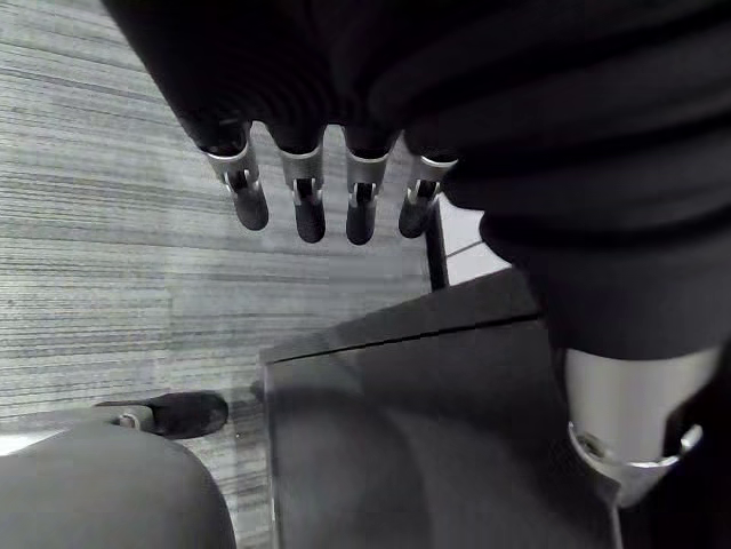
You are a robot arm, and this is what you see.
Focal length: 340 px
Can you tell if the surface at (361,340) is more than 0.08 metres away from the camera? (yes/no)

yes

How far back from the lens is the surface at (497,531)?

about 0.097 metres

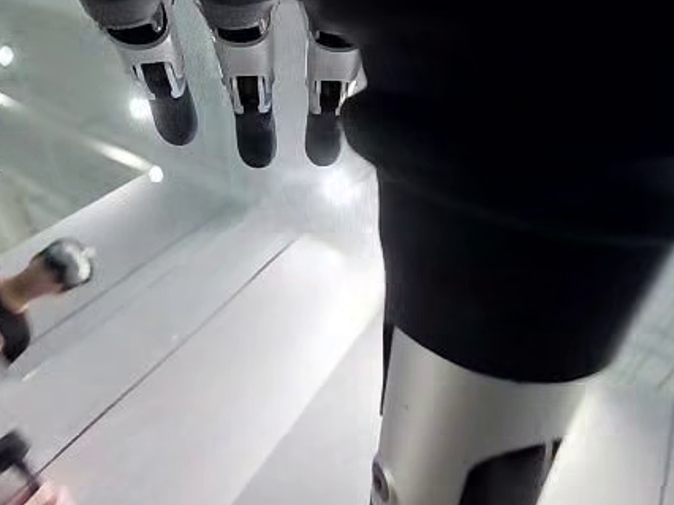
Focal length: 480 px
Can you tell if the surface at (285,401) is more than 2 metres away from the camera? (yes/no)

no

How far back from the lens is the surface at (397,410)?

about 0.069 metres

